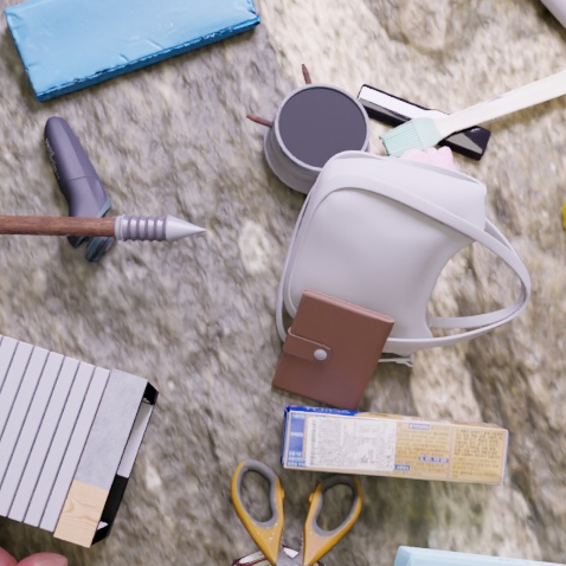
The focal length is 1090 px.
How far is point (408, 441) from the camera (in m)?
0.98
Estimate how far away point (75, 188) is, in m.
1.00
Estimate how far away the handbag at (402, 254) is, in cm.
100.6
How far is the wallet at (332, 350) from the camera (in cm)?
100.0
